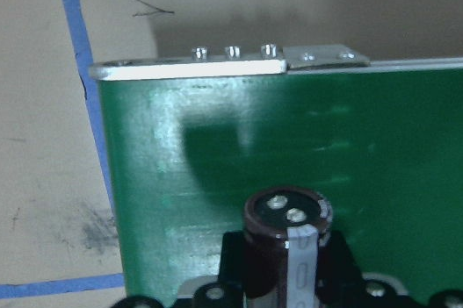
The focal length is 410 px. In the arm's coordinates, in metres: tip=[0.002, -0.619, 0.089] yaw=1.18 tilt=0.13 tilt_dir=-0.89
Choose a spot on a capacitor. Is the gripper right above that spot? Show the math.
Capacitor: at (287, 218)
Spot straight below the gripper: (281, 256)
Error right in the picture ≈ 0.002 m
Error up in the picture ≈ 0.025 m
Picture right, in the arm's axes = (cos(yaw), sin(yaw)) = (cos(1.18), sin(1.18)) = (0.381, 0.925)
Picture up, in the arm's axes = (-sin(yaw), cos(yaw)) = (-0.925, 0.381)
Move = error right * picture right + error up * picture up = 0.002 * (0.381, 0.925) + 0.025 * (-0.925, 0.381) = (-0.022, 0.011) m
Target = tip + move = (0.002, -0.619) + (-0.022, 0.011) = (-0.020, -0.608) m
Length of the move = sqrt((-0.022)^2 + 0.011^2) = 0.025 m
Lined up (within 0.02 m)? 0.025 >= 0.02, so no
